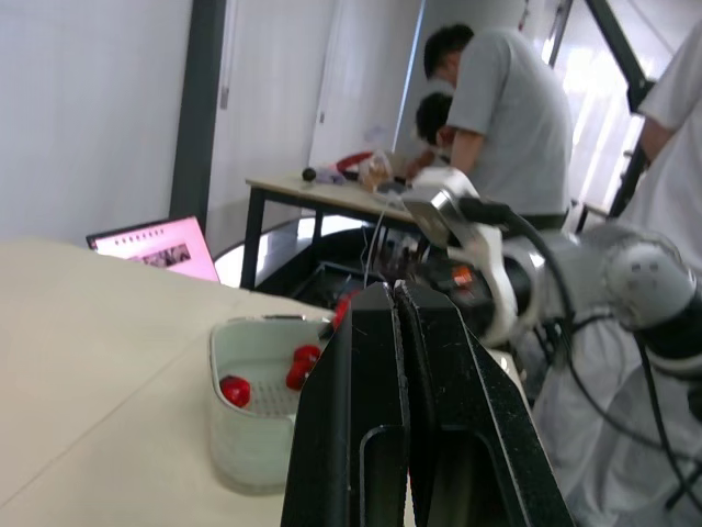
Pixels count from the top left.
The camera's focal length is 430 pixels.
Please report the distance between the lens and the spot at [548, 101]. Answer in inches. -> 41.2 in
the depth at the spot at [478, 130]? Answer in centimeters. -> 105.5 cm
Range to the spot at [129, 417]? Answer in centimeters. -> 36.4 cm
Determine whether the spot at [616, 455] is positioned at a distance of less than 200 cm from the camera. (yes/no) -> yes
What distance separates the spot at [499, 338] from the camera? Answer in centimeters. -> 26.9 cm
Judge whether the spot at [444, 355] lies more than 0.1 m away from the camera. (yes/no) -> no
